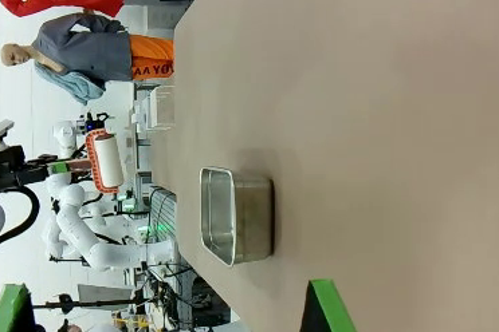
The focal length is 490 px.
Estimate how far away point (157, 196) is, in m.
2.87
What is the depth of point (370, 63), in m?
0.38
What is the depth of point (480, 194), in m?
0.26
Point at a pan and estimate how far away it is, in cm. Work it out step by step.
Location: (236, 216)
Opposite edges: (237, 172), (237, 263)
Apparent span = 263 - 172 = 91 px
True span: about 11.4 cm
Distance from the camera = focal length * true span / apparent span = 490 * 11.4 / 91 = 61.4 cm
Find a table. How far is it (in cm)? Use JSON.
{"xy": [417, 38], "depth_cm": 32.0}
